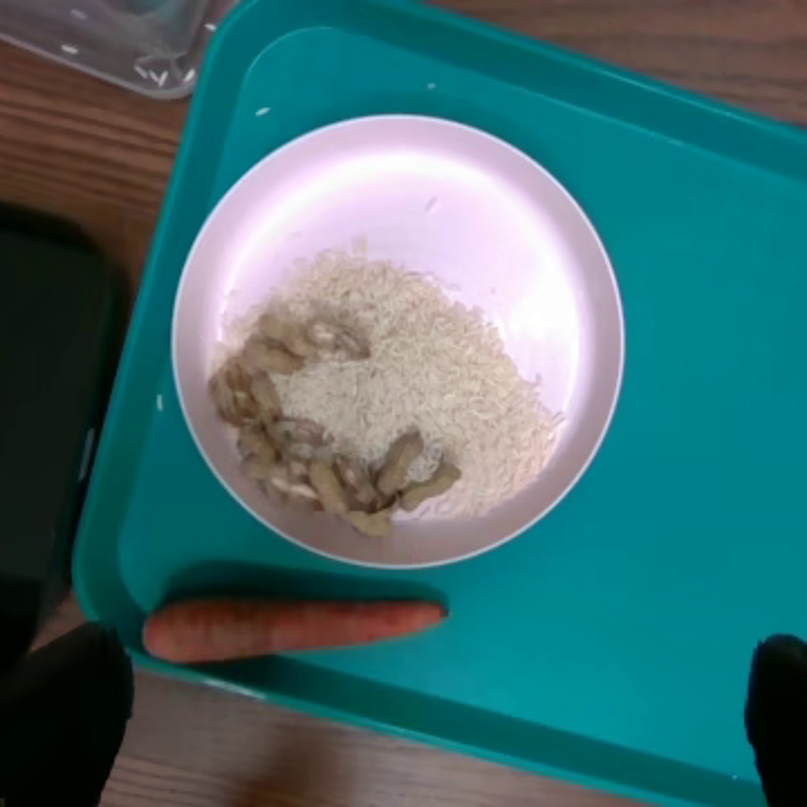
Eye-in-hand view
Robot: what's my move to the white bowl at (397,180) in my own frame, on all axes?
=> 0.7 in left, 0.9 in up, 9.7 in forward.
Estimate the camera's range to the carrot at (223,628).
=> Roughly 11.8 in.
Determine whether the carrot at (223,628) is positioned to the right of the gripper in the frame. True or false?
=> False.
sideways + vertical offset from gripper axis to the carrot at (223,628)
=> 3.5 in left, 5.6 in down.
